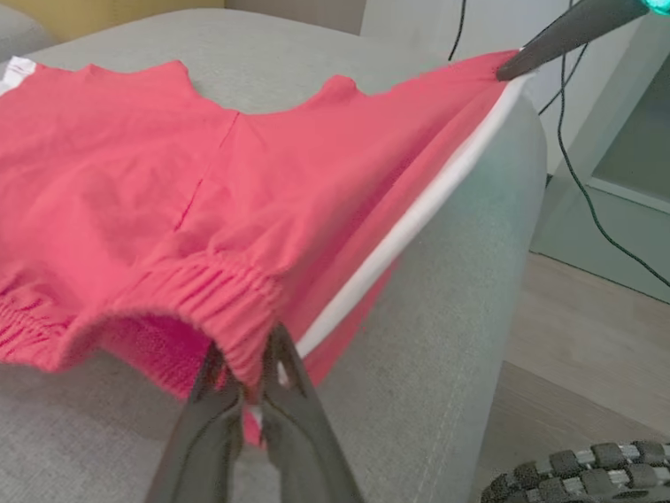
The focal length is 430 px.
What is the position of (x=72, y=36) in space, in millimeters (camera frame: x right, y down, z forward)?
(-407, -340, 638)

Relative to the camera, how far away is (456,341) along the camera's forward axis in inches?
9.38

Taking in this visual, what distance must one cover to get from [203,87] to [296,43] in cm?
18.8

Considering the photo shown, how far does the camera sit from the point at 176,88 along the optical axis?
12.82 inches

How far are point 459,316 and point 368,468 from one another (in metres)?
0.11

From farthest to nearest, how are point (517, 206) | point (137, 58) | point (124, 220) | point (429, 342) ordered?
point (137, 58) → point (517, 206) → point (429, 342) → point (124, 220)

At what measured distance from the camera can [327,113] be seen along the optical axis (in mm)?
322

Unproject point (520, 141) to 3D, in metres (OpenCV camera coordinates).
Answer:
(0.167, -0.099, 0.444)

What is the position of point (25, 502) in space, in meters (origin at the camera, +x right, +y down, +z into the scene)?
(-0.102, 0.083, 0.118)

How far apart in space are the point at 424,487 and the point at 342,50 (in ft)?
1.57

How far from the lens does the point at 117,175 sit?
226 millimetres

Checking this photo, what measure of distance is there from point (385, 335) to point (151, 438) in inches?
4.82

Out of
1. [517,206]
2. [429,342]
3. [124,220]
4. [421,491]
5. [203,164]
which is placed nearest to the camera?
[421,491]

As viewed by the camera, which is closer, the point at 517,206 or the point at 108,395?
the point at 108,395

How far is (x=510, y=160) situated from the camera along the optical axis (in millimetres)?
405

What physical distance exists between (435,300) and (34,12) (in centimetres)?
78.4

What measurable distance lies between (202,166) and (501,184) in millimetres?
234

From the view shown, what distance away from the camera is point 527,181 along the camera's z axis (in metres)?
0.40

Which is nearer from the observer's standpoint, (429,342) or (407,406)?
(407,406)

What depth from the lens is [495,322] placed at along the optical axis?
26.0cm

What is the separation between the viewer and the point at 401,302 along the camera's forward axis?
0.796 feet

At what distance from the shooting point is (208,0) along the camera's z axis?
2.553 feet
